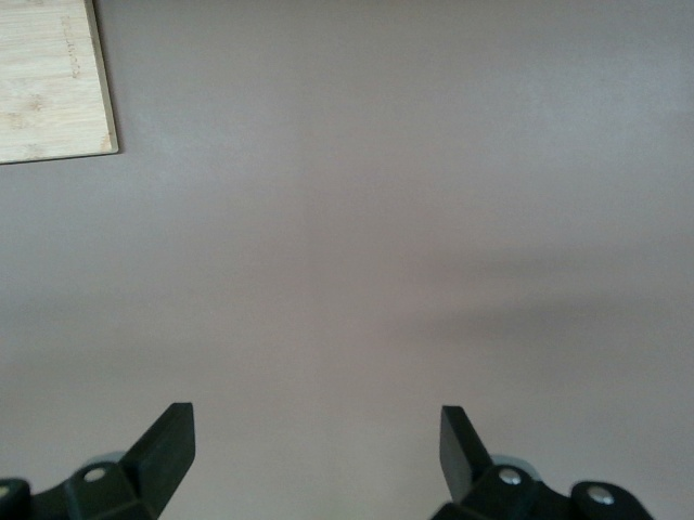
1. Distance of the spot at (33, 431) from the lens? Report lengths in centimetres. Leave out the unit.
60.1
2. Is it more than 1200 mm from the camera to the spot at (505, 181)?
No.
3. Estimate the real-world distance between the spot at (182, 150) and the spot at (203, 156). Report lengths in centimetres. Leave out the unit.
2.7
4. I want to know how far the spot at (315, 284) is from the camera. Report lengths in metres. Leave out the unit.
0.562
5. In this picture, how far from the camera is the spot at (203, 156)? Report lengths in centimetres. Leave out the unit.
53.0
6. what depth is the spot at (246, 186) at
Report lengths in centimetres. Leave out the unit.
53.7
